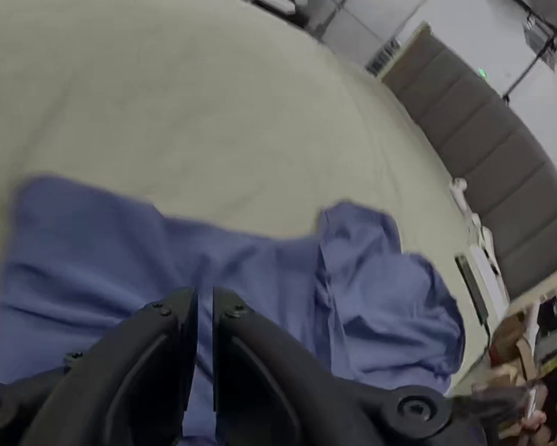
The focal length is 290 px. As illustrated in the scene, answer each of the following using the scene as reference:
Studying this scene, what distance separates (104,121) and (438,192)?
2.688ft

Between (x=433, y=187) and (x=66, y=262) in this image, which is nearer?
(x=66, y=262)

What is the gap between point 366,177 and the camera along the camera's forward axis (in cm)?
47.8

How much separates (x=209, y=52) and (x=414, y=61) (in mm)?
1141

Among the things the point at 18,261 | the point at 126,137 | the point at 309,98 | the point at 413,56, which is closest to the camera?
the point at 18,261

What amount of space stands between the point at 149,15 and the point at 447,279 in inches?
27.34

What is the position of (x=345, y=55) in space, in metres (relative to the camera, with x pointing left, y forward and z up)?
(-0.829, 2.865, 1.783)

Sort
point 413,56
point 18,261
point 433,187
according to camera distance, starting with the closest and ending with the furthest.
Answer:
point 18,261 < point 433,187 < point 413,56

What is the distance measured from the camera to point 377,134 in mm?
675

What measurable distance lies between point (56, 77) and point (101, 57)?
71mm

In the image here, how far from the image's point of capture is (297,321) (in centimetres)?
22.2

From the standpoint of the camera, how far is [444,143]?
104.3 centimetres

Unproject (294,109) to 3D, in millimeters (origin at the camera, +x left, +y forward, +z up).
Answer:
(-32, 455, 182)

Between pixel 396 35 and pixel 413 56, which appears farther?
pixel 396 35

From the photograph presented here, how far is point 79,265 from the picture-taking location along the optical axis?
0.15 meters

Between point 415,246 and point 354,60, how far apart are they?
293.5 cm

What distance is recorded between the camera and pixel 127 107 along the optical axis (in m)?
0.23

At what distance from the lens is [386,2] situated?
236.9cm

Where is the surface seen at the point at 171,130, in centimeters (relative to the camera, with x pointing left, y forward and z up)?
(10.0, 25.6, 8.7)

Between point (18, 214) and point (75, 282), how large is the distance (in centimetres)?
5.8

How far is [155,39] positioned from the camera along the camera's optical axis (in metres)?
0.33

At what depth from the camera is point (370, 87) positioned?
1.00m

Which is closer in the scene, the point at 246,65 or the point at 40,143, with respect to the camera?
the point at 40,143
